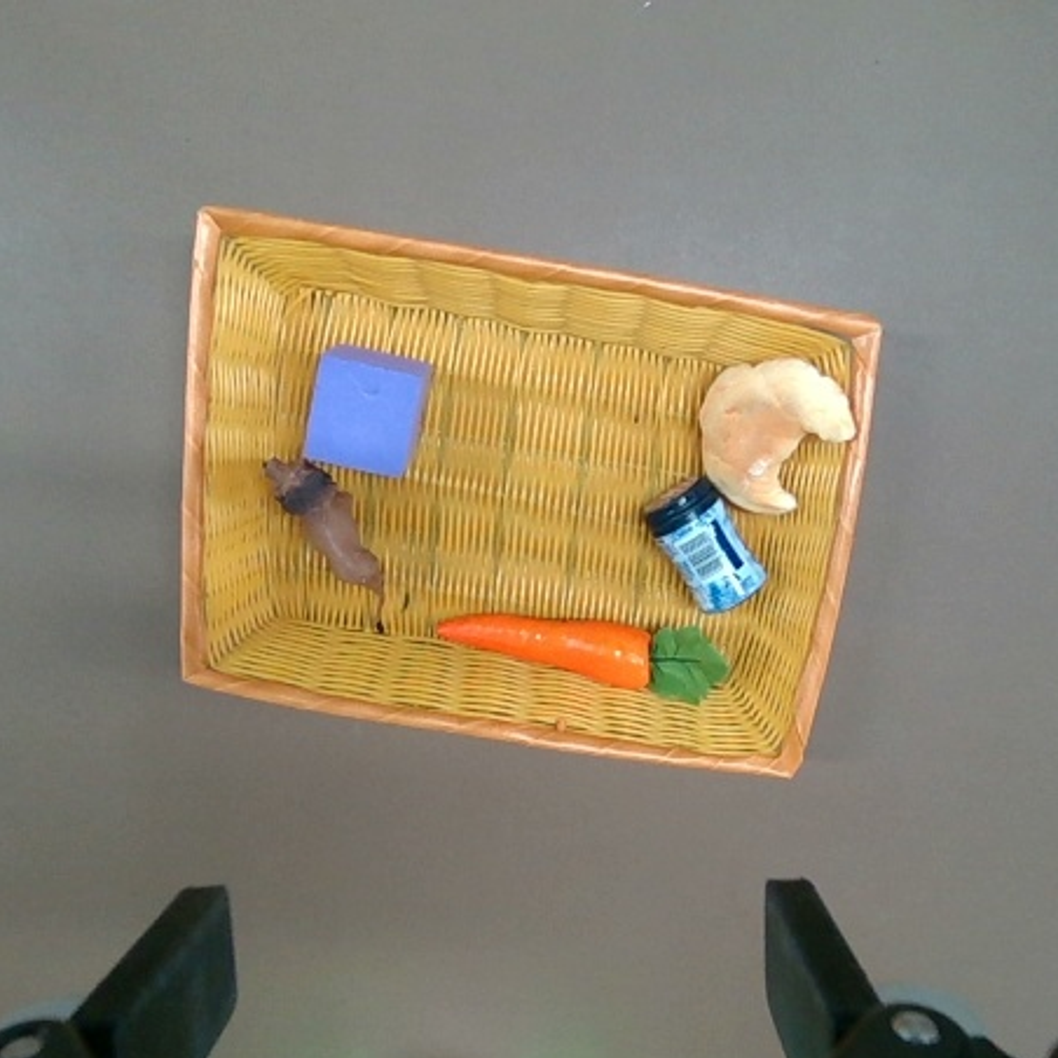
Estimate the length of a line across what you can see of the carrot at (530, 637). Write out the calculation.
Real size ≈ 13.7 cm
Edges: (444, 620), (649, 661)
Size in pixels = √((649 − 444)² + (661 − 620)²) = 209 px
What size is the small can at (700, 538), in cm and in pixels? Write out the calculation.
Real size ≈ 8.0 cm
Edges: (671, 489), (738, 602)
Size in pixels = √((738 − 671)² + (602 − 489)²) = 131 px
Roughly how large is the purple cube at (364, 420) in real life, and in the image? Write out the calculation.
Real size ≈ 6.8 cm
Edges: (355, 467), (378, 352)
Size in pixels = √((378 − 355)² + (467 − 352)²) = 117 px
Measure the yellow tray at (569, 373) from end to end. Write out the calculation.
Real size ≈ 39.1 cm
Edges: (185, 445), (847, 554)
Size in pixels = √((847 − 185)² + (554 − 445)²) = 671 px
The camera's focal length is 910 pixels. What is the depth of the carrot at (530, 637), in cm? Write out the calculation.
Distance from the camera = focal length × real size / size in pixels = 910 × 13.7 / 209 = 59.7 cm
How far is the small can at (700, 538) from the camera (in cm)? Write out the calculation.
Distance from the camera = focal length × real size / size in pixels = 910 × 8.0 / 131 = 55.6 cm
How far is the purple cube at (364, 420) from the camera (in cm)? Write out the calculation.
Distance from the camera = focal length × real size / size in pixels = 910 × 6.8 / 117 = 52.9 cm
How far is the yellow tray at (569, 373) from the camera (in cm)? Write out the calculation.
Distance from the camera = focal length × real size / size in pixels = 910 × 39.1 / 671 = 53.0 cm
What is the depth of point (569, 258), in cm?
55.8
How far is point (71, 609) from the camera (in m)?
0.60
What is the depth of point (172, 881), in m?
0.64
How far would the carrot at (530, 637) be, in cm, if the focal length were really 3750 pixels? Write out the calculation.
Distance from the camera = focal length × real size / size in pixels = 3750 × 13.7 / 209 = 245.8 cm
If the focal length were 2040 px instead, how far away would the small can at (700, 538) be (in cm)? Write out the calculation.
Distance from the camera = focal length × real size / size in pixels = 2040 × 8.0 / 131 = 124.6 cm
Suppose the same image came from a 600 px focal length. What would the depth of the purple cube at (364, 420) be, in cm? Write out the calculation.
Distance from the camera = focal length × real size / size in pixels = 600 × 6.8 / 117 = 34.9 cm
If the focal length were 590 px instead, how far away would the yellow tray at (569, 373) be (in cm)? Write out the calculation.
Distance from the camera = focal length × real size / size in pixels = 590 × 39.1 / 671 = 34.4 cm
